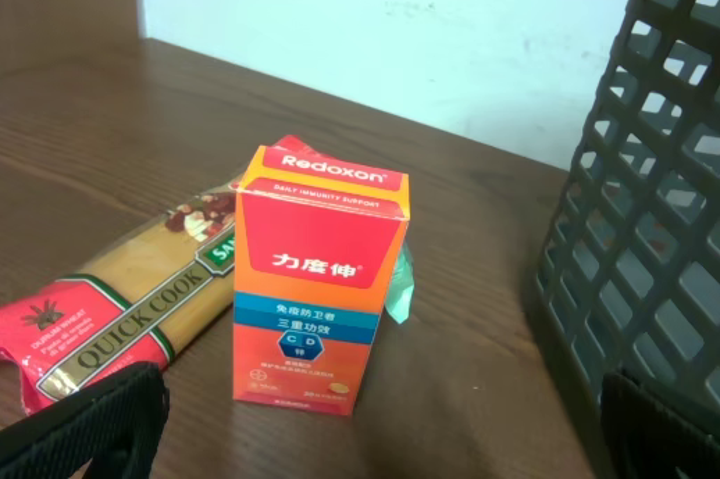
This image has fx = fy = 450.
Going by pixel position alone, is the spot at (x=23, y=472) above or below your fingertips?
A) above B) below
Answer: B) below
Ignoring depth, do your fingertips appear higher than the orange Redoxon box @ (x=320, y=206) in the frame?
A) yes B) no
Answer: B) no
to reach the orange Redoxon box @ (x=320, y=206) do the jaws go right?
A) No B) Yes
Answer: A) No
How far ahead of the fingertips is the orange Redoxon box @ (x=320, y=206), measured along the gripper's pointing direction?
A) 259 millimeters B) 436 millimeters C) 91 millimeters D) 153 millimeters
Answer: C) 91 millimeters
